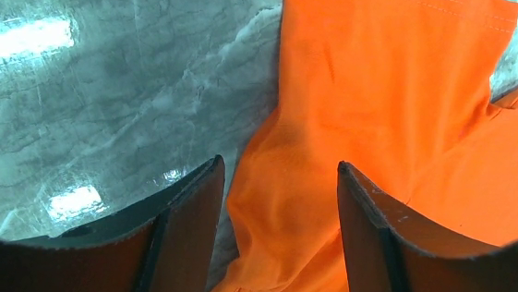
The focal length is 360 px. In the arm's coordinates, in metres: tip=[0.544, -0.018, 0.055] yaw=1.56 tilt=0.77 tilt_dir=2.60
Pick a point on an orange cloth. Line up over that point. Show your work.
Orange cloth: pixel (394, 40)
Where the gripper would land: (253, 146)
Error right in the image: about 0.082 m
Error up in the image: about 0.051 m
Image right, in the arm's axes = (cos(yaw), sin(yaw)) = (cos(1.56), sin(1.56)) = (0.011, 1.000)
Image up, in the arm's axes = (-sin(yaw), cos(yaw)) = (-1.000, 0.011)
Move = error right * image right + error up * image up = 0.082 * (0.011, 1.000) + 0.051 * (-1.000, 0.011) = (-0.050, 0.083) m
Goal = tip + move = (0.544, -0.018) + (-0.050, 0.083) = (0.494, 0.065) m
Length of the move = sqrt((-0.050)^2 + 0.083^2) = 0.097 m
Lined up before moving (within 0.02 m)? 0.097 >= 0.02, so no
